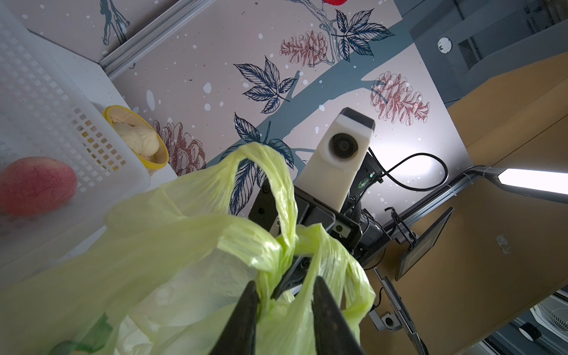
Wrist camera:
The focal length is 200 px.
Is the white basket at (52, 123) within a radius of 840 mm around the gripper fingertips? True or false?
True.

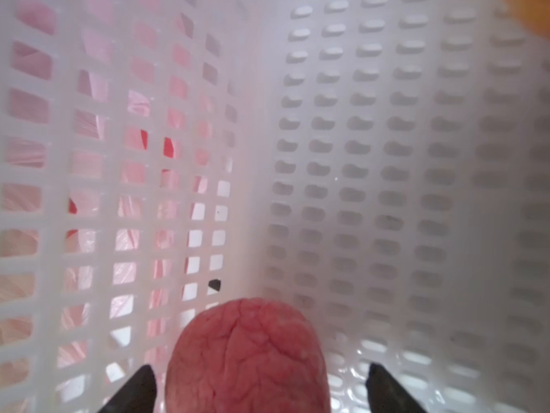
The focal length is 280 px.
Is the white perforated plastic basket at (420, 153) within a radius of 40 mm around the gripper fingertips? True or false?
False.

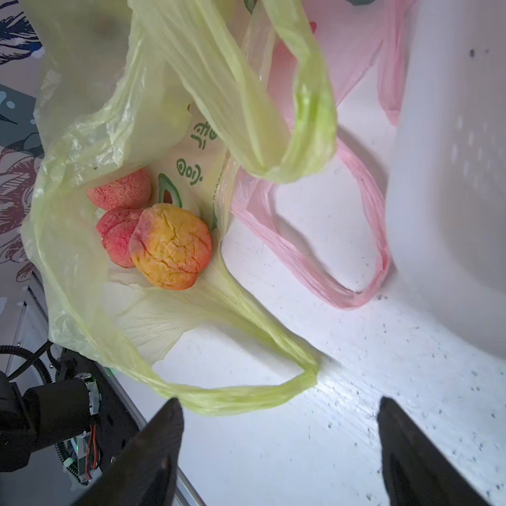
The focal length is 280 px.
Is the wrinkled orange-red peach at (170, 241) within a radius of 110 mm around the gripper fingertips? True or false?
False.

